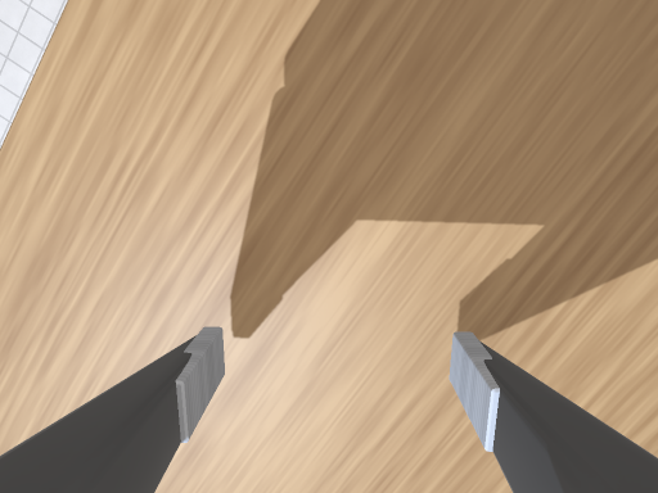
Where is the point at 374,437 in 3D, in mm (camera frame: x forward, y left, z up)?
(129, -16, -65)

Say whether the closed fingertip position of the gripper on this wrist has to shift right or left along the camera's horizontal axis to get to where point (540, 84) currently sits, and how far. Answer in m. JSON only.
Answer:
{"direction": "right", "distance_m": 0.056}

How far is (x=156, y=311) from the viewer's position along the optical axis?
0.124 meters

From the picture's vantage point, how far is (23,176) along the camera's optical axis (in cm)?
11.7

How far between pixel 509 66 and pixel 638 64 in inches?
1.35

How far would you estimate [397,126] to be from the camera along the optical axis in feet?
0.357

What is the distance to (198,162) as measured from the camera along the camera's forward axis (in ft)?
0.373

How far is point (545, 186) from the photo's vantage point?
0.110m

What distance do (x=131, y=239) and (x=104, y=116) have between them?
38 mm

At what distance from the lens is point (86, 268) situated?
4.81 inches

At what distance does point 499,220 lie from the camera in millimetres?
113

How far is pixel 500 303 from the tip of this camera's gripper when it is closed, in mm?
53

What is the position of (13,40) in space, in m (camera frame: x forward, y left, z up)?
(0.738, 0.616, 0.403)

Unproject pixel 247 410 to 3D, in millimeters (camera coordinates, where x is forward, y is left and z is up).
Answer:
(129, 28, -56)

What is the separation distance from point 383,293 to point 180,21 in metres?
0.099

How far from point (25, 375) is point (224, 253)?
8.5 centimetres

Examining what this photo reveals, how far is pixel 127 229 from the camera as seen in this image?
0.119 metres

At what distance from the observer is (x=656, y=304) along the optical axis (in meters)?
0.115

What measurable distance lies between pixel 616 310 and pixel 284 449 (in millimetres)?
117

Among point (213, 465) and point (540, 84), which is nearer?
point (540, 84)

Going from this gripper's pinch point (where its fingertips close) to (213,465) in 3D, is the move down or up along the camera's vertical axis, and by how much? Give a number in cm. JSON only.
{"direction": "down", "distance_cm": 4.7}

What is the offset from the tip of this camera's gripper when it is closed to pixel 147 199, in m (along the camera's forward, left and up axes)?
(0.006, 0.058, 0.046)

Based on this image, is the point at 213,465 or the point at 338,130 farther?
the point at 213,465

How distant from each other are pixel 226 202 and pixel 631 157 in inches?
4.65
